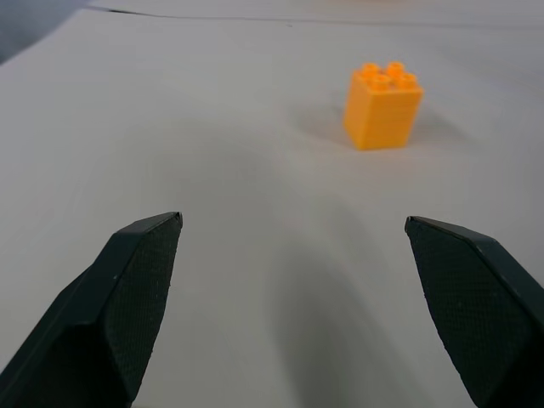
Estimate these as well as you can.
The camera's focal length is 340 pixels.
**Is the spot at (159, 266) or is the spot at (279, 314) the farther one from the camera?**
spot at (279, 314)

**For my depth test, please say which of the spot at (104, 254) and the spot at (278, 125) is the farther object.**
spot at (278, 125)

**Please tell me whether the spot at (461, 144) or the spot at (484, 290) is farther from the camera.**
spot at (461, 144)

**Need depth of the spot at (301, 124) from the camera. I need it in cm. Number only.**
20.6

**How far are the spot at (301, 124) and the spot at (278, 125) from each other? I need it in cm. Number only.**
1.4

